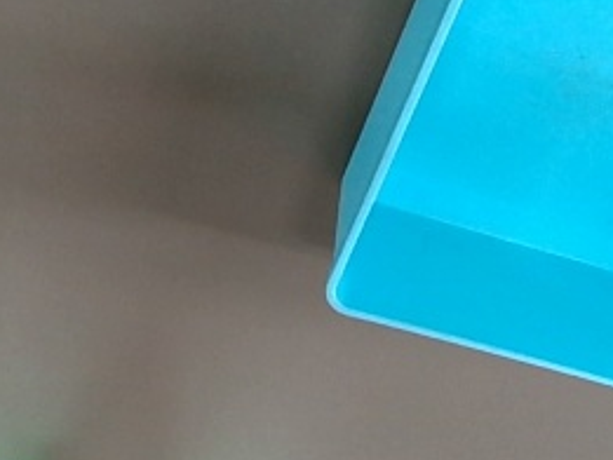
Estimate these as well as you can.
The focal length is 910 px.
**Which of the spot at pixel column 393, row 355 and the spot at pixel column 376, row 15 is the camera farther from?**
The spot at pixel column 393, row 355

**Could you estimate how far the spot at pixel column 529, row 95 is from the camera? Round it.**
19 inches

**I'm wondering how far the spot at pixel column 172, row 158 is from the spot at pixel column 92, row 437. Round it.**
9 inches

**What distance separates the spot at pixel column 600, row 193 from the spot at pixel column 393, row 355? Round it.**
6 inches

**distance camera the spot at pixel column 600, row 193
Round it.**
21 inches

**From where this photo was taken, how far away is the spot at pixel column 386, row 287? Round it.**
18 inches

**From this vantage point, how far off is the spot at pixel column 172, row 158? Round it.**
20 inches

